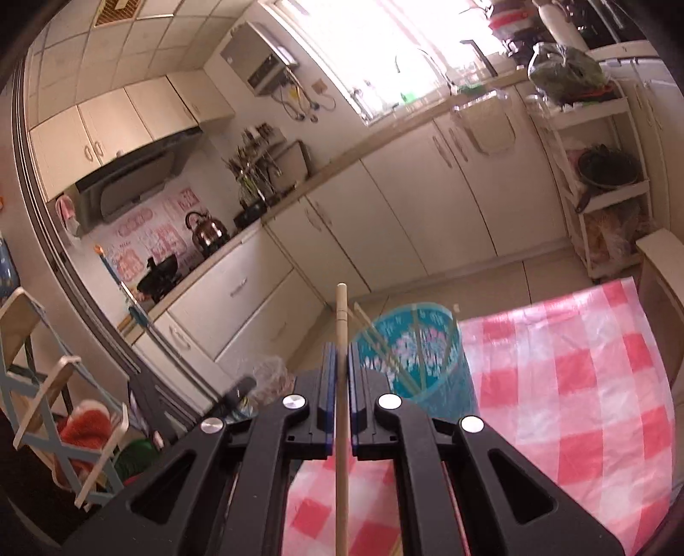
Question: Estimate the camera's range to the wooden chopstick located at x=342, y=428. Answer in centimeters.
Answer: 11.0 centimeters

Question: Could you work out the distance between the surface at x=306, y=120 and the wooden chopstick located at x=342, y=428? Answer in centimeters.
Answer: 185.7 centimeters

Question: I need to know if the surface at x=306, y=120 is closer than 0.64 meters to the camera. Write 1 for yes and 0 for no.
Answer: 0

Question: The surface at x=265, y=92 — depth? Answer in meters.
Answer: 1.369 meters

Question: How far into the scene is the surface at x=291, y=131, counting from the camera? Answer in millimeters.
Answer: 1601 millimeters

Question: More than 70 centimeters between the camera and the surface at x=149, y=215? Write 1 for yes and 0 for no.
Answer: 1

